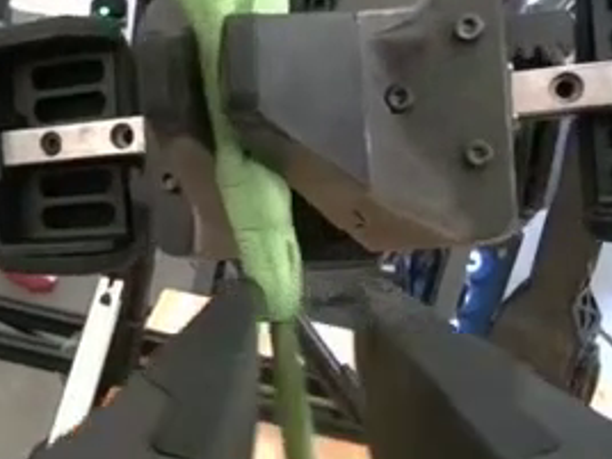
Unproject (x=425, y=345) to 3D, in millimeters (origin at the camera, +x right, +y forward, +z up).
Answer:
(13, 83, -13)

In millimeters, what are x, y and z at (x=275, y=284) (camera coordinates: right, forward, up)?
(-5, 112, -8)

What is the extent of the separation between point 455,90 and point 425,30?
0.47 inches

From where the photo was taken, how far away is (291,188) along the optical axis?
11.2cm

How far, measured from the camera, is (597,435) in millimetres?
66

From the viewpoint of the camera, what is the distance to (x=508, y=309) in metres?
0.603

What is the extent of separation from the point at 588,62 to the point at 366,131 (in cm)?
5.7

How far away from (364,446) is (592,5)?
1.870ft

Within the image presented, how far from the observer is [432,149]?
13.6cm

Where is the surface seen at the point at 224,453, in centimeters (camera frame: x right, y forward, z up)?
(-0.7, 6.4, -1.9)

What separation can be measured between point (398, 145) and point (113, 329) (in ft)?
1.719

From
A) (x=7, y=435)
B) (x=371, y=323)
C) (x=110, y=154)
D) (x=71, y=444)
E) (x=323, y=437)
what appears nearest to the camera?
(x=71, y=444)

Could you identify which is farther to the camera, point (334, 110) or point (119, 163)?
point (119, 163)

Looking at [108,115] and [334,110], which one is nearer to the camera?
[334,110]

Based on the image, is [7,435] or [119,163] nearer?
[119,163]

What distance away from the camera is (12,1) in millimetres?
2136

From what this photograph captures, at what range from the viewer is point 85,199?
7.07 inches

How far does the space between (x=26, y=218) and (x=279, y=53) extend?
4.36 inches

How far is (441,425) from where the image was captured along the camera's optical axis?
0.073 m

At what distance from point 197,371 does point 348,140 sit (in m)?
0.053

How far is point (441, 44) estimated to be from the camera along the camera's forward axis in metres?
0.133

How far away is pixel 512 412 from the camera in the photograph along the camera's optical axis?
69 mm

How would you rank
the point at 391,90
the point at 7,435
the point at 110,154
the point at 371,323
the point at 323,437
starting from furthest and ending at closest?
1. the point at 7,435
2. the point at 323,437
3. the point at 110,154
4. the point at 391,90
5. the point at 371,323
